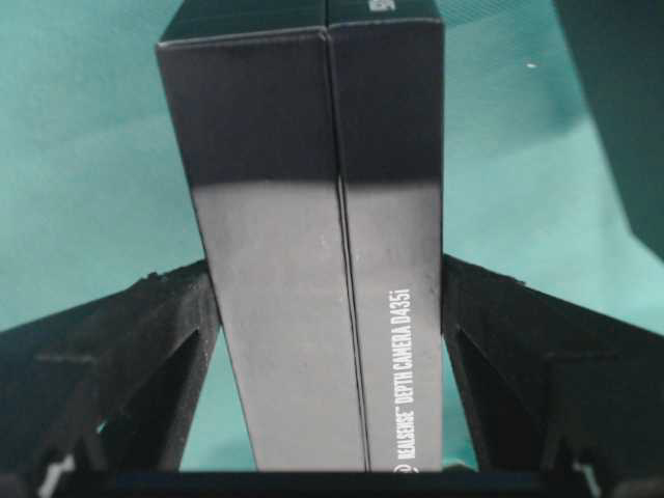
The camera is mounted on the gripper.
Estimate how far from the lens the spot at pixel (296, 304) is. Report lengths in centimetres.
around 14.9 centimetres
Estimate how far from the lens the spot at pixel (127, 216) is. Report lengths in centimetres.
around 25.2 centimetres
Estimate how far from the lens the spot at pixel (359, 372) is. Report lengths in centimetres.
around 16.0 centimetres
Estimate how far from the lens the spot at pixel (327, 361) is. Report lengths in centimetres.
around 15.8 centimetres
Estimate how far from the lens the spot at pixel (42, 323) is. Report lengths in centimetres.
around 11.5 centimetres
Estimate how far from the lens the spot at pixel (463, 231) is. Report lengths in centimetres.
around 28.2 centimetres
